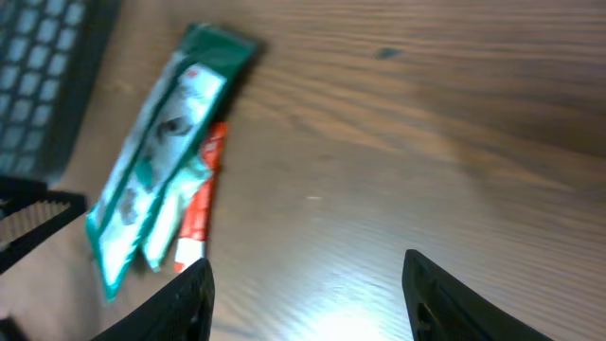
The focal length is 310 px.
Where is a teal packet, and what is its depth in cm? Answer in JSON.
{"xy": [211, 56], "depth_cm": 31.3}
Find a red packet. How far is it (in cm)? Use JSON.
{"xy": [194, 227], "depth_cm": 30.3}
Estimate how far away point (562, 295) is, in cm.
17.4
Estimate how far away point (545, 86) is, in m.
0.192
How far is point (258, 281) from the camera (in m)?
0.272
